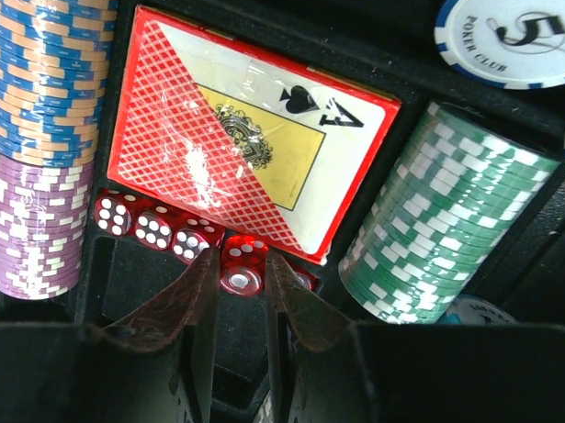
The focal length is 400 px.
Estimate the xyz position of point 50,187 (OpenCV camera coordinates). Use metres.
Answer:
(-0.087, -0.009, 0.142)

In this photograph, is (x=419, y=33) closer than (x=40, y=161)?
Yes

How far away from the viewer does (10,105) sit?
0.124 metres

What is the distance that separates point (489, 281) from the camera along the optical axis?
0.167 metres

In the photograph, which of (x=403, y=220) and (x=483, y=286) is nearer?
(x=403, y=220)

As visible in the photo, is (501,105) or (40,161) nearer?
(501,105)

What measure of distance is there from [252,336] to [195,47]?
140 mm

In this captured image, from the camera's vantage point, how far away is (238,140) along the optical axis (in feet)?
0.453

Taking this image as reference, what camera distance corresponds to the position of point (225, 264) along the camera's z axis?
15.0cm

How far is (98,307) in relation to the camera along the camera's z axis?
0.673 feet

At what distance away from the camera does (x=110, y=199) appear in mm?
155

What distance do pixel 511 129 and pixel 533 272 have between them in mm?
76

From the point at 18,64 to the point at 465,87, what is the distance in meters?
0.132

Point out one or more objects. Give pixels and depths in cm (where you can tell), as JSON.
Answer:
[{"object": "purple chips", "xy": [36, 224], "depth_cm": 14.7}, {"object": "small clear-red die", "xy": [242, 279]}, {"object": "green chips", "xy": [446, 215], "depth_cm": 11.8}, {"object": "glossy red card deck", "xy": [243, 131], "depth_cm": 13.6}]

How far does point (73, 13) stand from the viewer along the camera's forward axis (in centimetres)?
11.6

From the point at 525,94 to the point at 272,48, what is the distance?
0.240 feet

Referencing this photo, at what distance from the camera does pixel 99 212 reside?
6.20 inches

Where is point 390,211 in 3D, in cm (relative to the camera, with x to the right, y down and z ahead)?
(3.4, 0.0, 12.9)
